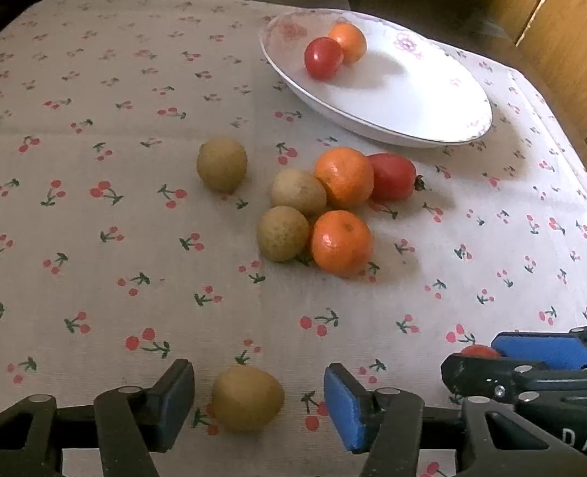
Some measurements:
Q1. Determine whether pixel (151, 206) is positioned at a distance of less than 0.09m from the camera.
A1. No.

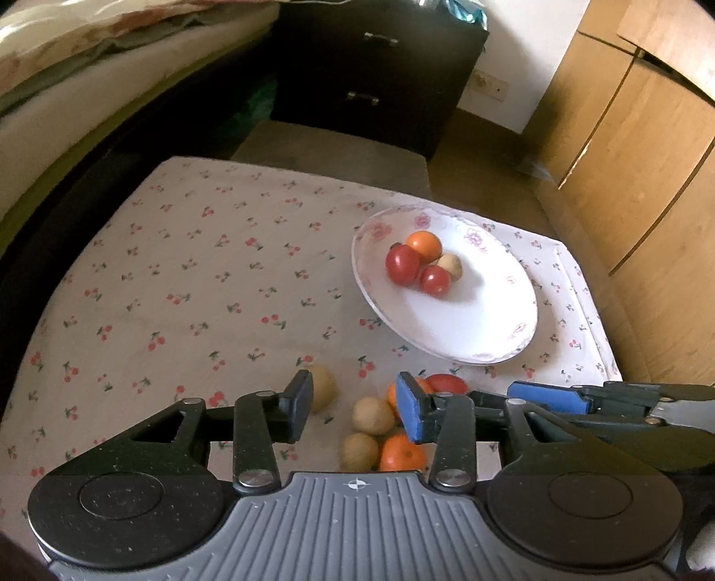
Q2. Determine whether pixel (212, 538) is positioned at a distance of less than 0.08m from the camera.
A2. Yes.

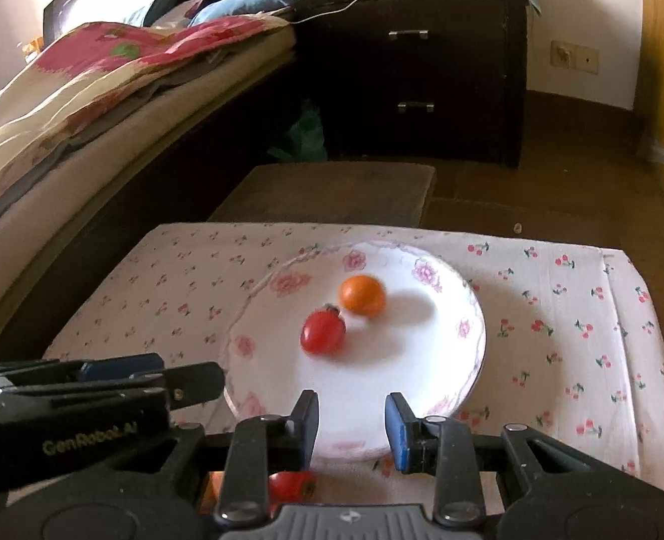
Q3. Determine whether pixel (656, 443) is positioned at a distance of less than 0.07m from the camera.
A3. No.

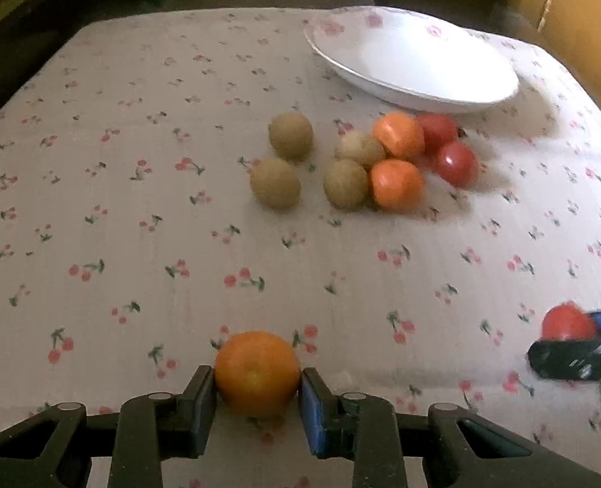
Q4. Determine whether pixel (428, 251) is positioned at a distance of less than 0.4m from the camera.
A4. Yes.

